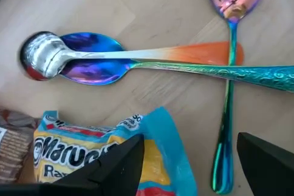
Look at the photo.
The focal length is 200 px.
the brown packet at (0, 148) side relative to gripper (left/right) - left
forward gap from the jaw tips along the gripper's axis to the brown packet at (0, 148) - 0.05 m
